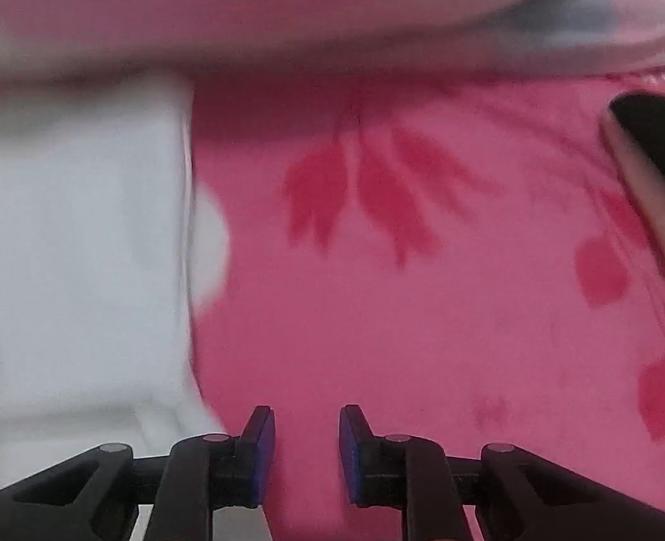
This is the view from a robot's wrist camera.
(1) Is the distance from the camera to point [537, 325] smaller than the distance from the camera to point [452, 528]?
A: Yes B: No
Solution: B
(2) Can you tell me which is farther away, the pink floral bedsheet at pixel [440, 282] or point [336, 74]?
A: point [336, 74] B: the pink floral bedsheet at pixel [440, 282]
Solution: A
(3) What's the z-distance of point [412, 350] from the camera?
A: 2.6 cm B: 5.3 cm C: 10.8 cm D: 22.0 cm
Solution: D
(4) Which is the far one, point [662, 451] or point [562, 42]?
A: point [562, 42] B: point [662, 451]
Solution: A
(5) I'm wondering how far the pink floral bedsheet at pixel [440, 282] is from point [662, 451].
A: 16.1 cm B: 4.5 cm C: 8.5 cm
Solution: A
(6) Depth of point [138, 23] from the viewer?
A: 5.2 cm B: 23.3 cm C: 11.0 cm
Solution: B
